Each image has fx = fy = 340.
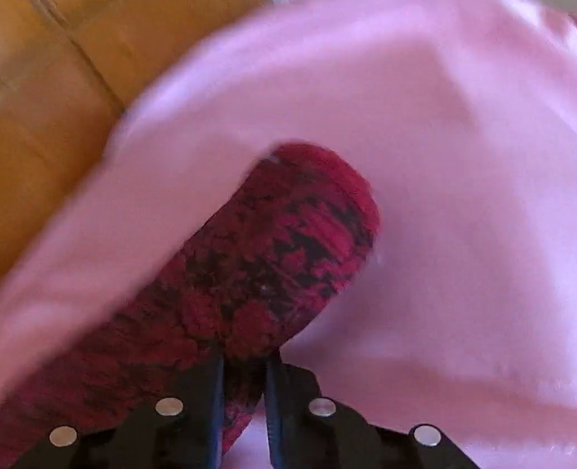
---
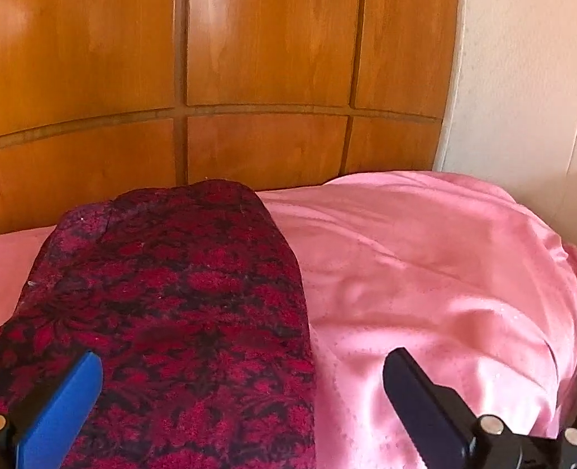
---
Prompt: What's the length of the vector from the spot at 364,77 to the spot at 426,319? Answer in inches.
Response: 19.0 inches

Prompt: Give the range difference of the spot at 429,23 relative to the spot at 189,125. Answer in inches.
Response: 3.7 inches

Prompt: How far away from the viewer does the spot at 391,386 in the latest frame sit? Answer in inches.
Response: 4.0 inches

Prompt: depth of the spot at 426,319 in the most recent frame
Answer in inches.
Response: 14.9 inches

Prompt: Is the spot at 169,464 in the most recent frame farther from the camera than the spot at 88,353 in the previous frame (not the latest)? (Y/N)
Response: N

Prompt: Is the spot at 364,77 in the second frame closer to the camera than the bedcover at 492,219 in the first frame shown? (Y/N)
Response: N

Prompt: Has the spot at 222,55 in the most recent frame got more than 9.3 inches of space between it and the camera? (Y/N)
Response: Y

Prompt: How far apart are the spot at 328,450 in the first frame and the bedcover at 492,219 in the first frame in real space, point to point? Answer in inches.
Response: 5.3 inches

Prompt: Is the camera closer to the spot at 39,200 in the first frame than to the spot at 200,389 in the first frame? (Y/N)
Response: N

